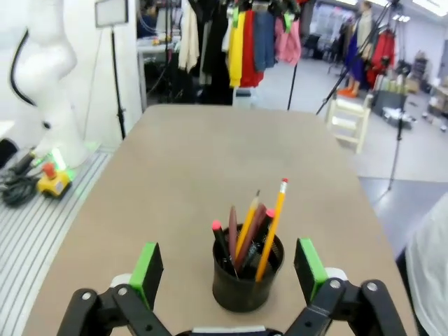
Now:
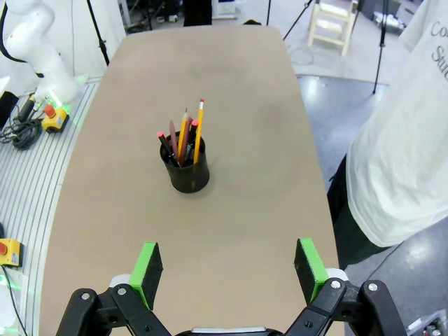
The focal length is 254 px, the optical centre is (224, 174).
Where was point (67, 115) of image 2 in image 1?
[70, 182]
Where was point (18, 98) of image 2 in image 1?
[17, 150]
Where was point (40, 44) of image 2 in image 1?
[55, 87]
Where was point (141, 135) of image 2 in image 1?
[167, 223]
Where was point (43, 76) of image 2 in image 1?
[49, 127]
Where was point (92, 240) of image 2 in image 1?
out of view
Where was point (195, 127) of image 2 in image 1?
[263, 219]
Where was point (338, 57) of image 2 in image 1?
[352, 154]
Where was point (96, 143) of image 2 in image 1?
[102, 222]
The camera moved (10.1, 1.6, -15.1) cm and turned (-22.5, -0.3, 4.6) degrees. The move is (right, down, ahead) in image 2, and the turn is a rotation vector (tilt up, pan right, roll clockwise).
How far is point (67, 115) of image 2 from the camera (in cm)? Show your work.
Same point in image 1: (70, 182)
Lens distortion: too large to triangulate
Estimated depth: about 81.1 cm
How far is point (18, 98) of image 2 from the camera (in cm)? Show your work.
Same point in image 1: (17, 150)
Lens distortion: too large to triangulate
Estimated depth: about 95.9 cm
